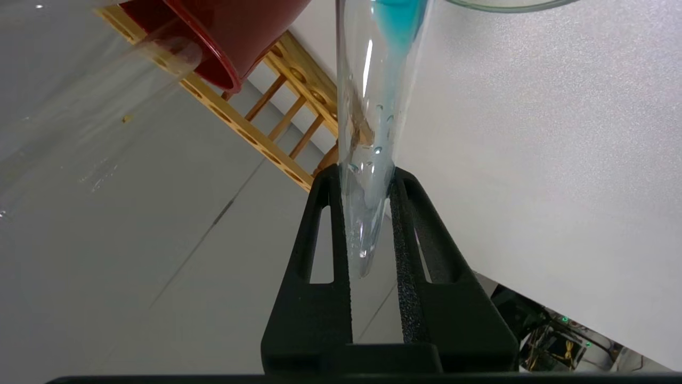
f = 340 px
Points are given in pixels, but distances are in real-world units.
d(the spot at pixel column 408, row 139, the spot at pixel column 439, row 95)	9 centimeters
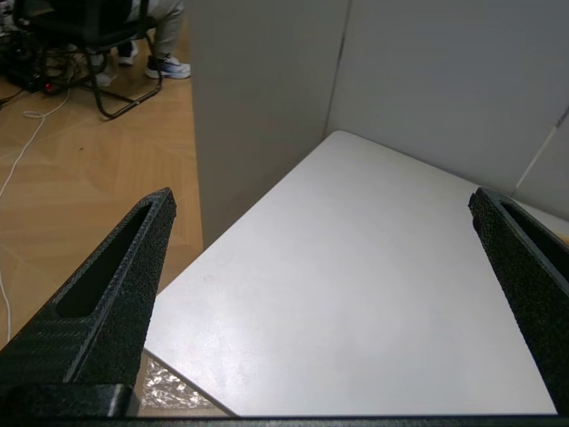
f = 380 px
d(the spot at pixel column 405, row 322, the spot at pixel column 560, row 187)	43 centimeters
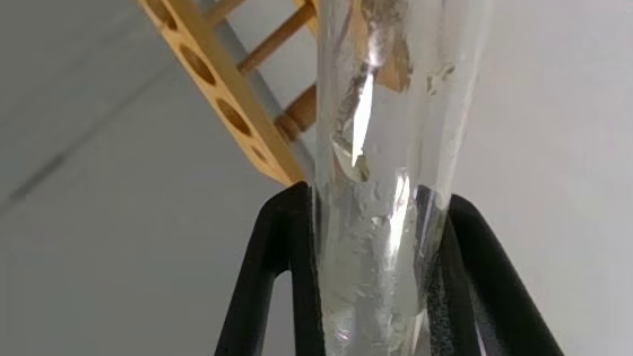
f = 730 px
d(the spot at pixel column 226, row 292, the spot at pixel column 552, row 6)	44 centimeters
